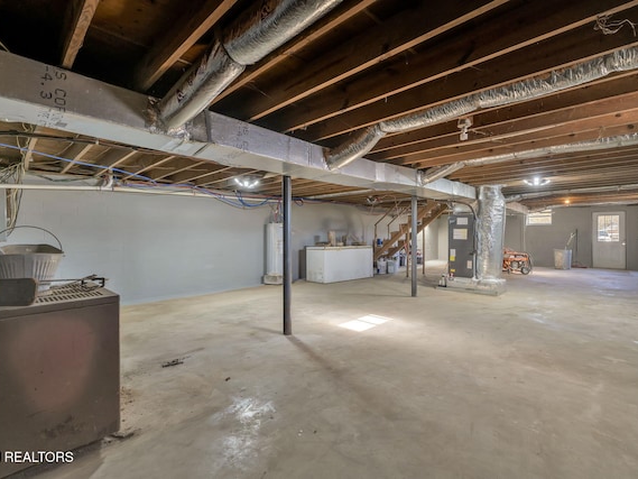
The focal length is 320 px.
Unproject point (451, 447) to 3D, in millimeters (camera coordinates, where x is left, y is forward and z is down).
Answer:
(-692, 1644, 1082)

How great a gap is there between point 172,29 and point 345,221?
738 cm

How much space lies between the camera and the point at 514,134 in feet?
8.62

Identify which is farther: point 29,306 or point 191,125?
point 191,125

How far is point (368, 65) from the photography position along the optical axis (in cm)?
163

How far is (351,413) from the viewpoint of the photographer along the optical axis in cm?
198

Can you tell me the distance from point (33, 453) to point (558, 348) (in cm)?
395

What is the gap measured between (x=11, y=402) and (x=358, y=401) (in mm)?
1801

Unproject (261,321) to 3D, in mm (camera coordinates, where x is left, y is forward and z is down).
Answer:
(723, 4124, 1047)

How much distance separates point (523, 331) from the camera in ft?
11.6

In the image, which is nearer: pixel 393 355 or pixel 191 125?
pixel 191 125

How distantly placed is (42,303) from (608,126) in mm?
4101

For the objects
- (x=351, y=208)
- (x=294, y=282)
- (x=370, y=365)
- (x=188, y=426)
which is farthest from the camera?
(x=351, y=208)

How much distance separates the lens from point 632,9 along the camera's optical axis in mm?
1397

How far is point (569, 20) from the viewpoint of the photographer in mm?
1320

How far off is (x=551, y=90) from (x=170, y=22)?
80.3 inches

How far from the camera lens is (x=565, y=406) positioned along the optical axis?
1.99 m

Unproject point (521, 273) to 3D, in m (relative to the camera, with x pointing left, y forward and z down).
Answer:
(-5.51, 8.47, 0.91)

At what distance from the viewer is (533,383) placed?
7.60ft

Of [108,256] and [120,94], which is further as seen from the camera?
[108,256]

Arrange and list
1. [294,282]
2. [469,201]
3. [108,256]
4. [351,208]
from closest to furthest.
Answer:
[108,256]
[469,201]
[294,282]
[351,208]

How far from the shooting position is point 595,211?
9.72m

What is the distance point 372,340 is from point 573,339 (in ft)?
6.92
